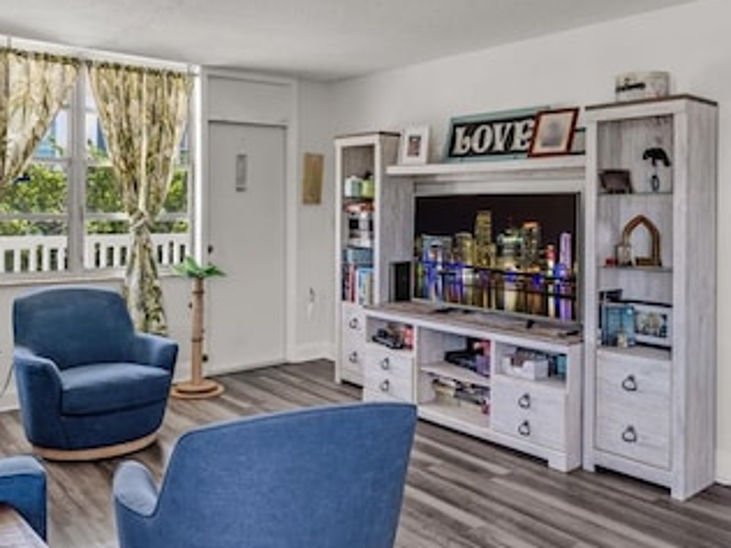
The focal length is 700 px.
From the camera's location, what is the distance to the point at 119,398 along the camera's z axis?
406 cm

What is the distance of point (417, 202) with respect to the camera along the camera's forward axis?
5.50 m

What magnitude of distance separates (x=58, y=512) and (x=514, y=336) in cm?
260

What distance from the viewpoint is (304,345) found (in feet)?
21.8

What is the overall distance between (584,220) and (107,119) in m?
3.64

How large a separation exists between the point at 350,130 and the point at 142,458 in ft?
11.4

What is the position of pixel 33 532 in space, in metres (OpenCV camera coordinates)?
(-0.89, 0.69, 1.93)

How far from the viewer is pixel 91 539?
316 cm

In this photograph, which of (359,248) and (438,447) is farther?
(359,248)

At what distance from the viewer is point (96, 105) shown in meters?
5.36

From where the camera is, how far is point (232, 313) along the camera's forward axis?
20.4 feet

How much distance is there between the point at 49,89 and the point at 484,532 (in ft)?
13.8

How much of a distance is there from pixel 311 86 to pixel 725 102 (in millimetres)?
3790

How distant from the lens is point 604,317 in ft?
13.2

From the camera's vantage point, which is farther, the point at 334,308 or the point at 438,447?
the point at 334,308

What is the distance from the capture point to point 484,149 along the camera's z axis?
16.3ft

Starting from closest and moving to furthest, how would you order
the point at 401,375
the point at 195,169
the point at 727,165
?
the point at 727,165
the point at 401,375
the point at 195,169

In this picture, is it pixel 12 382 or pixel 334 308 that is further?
pixel 334 308

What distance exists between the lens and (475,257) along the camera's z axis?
493 centimetres

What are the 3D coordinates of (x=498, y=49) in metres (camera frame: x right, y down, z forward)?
(0.97, -1.65, 4.99)

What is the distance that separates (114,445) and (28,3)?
263cm

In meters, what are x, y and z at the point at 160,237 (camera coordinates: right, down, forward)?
(-1.72, -0.33, 5.86)

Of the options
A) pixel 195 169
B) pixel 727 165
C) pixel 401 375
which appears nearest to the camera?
pixel 727 165
